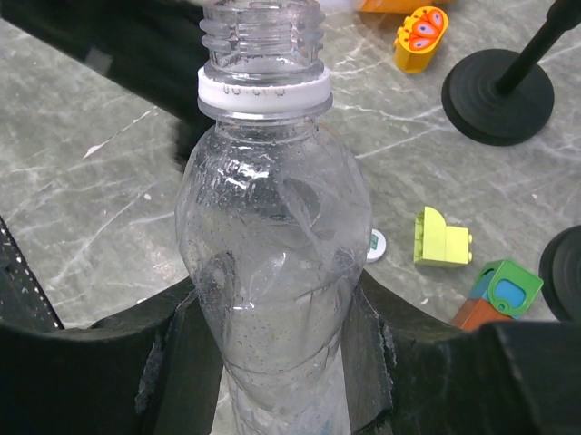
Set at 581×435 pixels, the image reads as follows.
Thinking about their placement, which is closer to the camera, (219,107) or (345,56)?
(219,107)

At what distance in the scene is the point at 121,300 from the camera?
0.34m

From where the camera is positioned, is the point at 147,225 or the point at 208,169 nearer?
the point at 208,169

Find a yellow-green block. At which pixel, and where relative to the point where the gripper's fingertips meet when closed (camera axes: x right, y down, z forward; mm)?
(441,236), offset (131, 0, 159)

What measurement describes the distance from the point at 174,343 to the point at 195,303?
1.7 centimetres

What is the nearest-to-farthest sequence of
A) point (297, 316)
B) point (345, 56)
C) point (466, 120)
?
1. point (297, 316)
2. point (466, 120)
3. point (345, 56)

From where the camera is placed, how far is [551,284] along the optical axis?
312mm

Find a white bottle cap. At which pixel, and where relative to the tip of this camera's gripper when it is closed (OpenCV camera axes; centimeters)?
[376,246], offset (7.9, 1.0, 18.4)

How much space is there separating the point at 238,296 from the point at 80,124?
0.40 metres

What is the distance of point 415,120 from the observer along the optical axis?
0.38 metres

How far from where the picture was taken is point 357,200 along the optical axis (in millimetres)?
98

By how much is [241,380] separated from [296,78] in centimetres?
8.6

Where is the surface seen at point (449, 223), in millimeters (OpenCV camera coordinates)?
(147, 7, 343)

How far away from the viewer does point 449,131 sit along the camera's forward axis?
1.212 ft

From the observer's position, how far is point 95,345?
0.05 metres

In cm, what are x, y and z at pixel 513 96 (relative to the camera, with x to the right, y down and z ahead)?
(21.8, -12.1, 35.7)

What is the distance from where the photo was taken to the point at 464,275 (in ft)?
1.08

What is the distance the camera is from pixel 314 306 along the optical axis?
9.2cm

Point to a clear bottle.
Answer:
(272, 208)

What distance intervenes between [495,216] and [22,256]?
18.58 inches
